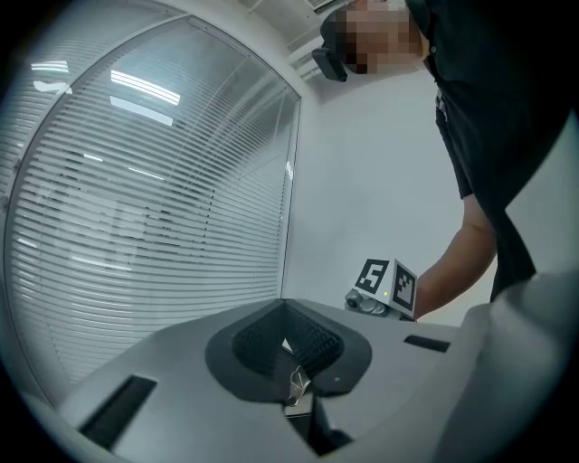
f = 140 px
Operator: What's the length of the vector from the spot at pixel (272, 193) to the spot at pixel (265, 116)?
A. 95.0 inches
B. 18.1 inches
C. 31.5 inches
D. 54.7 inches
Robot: B
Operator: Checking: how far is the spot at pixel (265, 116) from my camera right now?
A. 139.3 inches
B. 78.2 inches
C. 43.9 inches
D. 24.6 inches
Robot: D
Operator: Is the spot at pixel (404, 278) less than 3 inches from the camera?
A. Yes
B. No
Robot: B
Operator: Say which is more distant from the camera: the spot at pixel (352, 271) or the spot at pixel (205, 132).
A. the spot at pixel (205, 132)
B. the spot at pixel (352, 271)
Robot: B
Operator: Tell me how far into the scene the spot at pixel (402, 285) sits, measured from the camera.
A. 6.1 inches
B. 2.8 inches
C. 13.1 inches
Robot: A
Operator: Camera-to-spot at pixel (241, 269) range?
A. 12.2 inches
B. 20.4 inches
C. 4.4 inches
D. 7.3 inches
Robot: B
